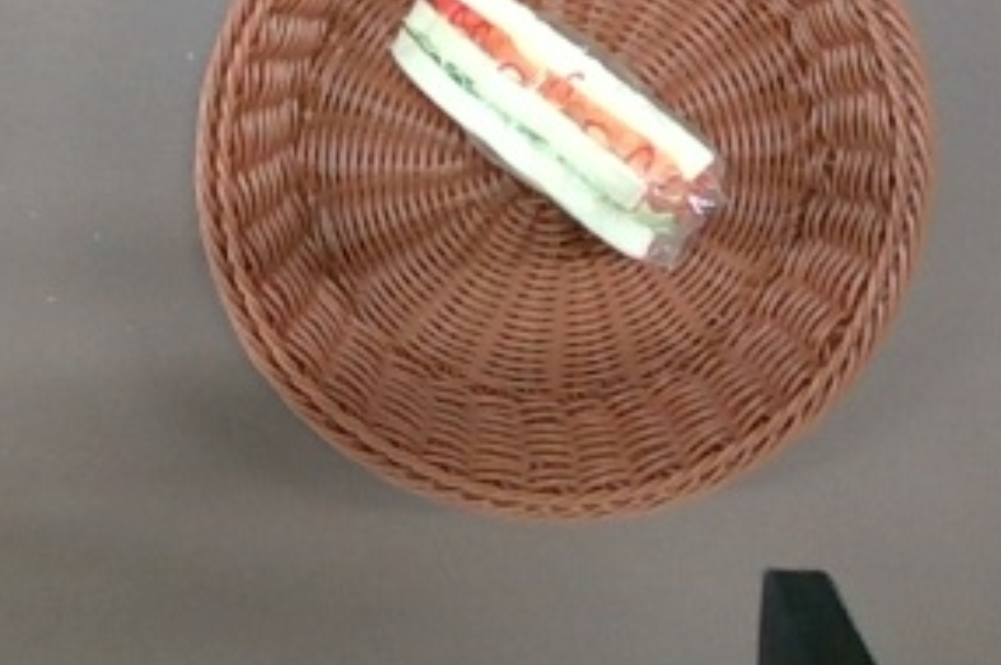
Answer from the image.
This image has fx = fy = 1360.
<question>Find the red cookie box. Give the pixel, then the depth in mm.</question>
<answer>I'd need a view that shows the red cookie box, and this one doesn't.</answer>
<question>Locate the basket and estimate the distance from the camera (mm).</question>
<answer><358, 309>, 591 mm</answer>
